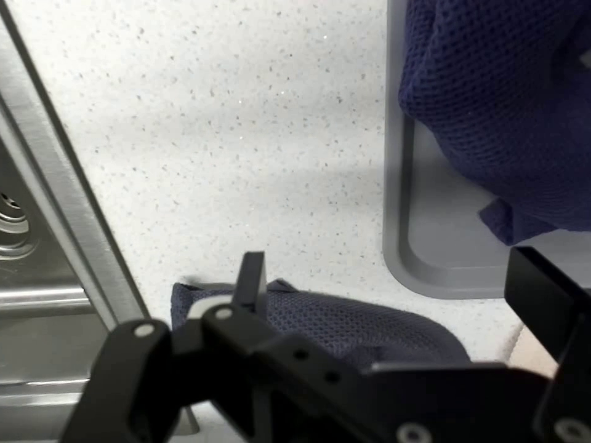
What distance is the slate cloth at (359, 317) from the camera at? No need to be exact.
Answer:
14 in
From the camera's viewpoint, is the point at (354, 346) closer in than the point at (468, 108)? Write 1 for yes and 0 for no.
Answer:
0
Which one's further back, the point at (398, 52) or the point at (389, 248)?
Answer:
the point at (389, 248)
